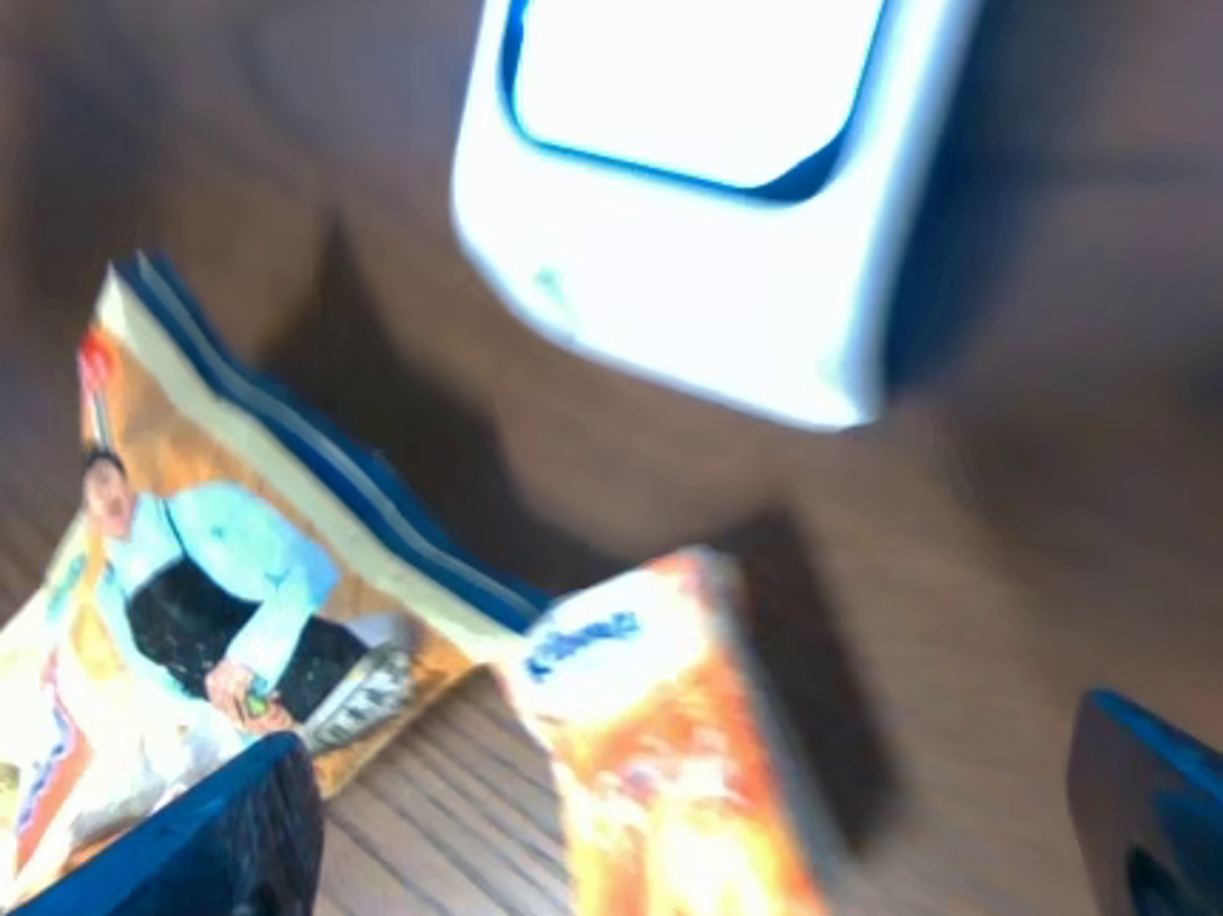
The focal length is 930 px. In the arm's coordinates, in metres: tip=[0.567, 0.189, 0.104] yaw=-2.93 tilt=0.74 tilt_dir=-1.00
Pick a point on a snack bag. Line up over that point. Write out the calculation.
Snack bag: pixel (692, 806)
Spot straight below the gripper: (824, 751)
Gap right in the picture ≈ -0.020 m
Gap up in the picture ≈ -0.009 m
Picture right, in the arm's axes = (cos(yaw), sin(yaw)) = (cos(-2.93), sin(-2.93)) = (-0.978, -0.210)
Picture up, in the arm's axes = (-sin(yaw), cos(yaw)) = (0.210, -0.978)
Move = gap right × picture right + gap up × picture up = -0.020 × (-0.978, -0.210) + (-0.009) × (0.210, -0.978) = (0.018, 0.013) m
Goal = tip + move = (0.567, 0.189) + (0.018, 0.013) = (0.585, 0.202) m
Distance to move = √(0.018² + 0.013²) = 0.022 m
Lined up before the move (within 0.02 m)? 0.022 ≥ 0.02, so no
